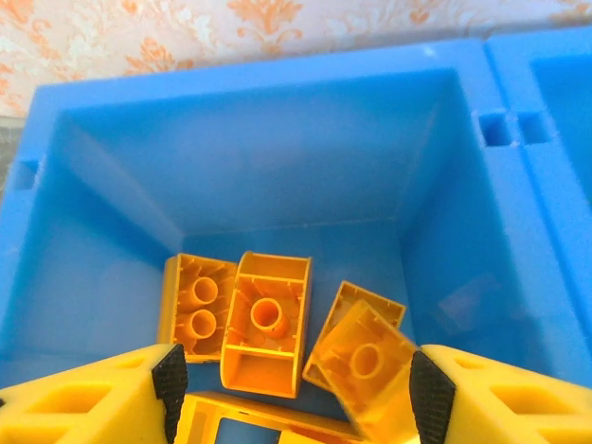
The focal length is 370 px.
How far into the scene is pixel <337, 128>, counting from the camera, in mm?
137

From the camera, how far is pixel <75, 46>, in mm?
218

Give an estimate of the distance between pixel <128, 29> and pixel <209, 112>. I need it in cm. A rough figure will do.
11

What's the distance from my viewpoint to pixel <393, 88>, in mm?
121

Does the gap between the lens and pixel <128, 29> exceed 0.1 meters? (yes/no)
yes

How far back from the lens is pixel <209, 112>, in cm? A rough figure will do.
13

